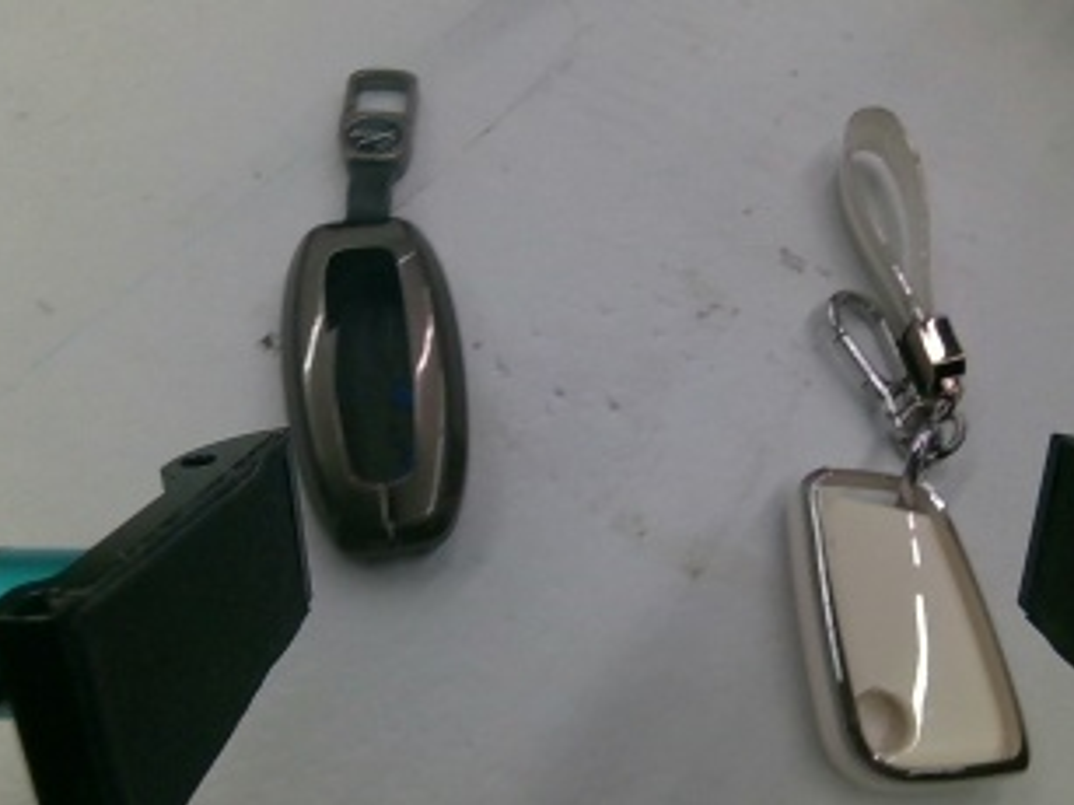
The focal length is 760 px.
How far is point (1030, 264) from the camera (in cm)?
23.1
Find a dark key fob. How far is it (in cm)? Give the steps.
Location: (372, 358)
Opposite edges: (288, 321), (452, 308)
Apparent size = sqrt((452 - 288)**2 + (321 - 308)**2) = 165 px
True size ~ 3.8 cm
Distance from the camera = focal length * true size / apparent size = 760 * 3.8 / 165 = 17.5 cm
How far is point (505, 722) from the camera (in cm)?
15.7
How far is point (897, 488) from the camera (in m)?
0.177
